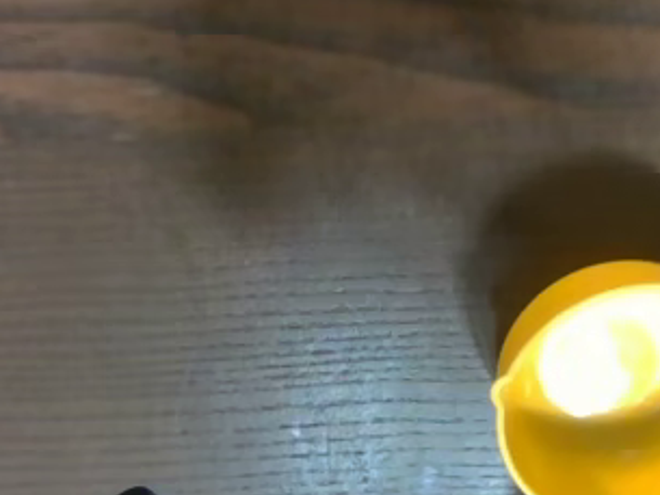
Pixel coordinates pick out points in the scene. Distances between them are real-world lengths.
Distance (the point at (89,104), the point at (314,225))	6.0 centimetres
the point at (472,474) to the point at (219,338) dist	7.7 centimetres
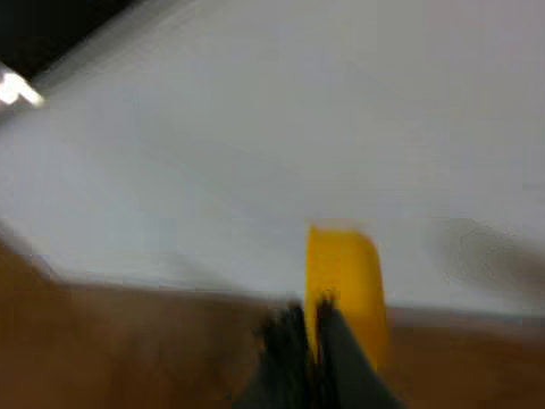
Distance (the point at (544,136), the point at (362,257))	17.9 centimetres
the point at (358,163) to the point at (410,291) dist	17.2 centimetres
